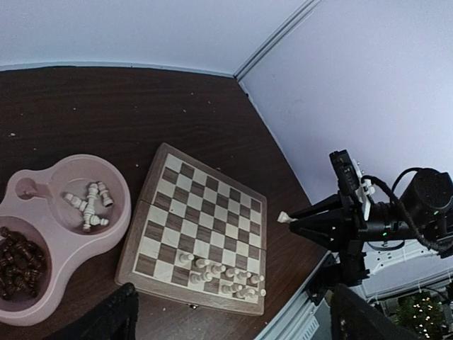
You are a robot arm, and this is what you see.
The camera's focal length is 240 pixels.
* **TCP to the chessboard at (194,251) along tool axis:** 24.8 cm
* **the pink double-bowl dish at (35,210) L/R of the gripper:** left
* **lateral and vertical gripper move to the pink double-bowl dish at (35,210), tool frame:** 26.5 cm left, then 5.3 cm down
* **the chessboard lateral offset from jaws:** 7.2 cm left
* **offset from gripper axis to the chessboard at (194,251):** 7.2 cm left, then 19.6 cm down
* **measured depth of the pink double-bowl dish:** 24.0 cm
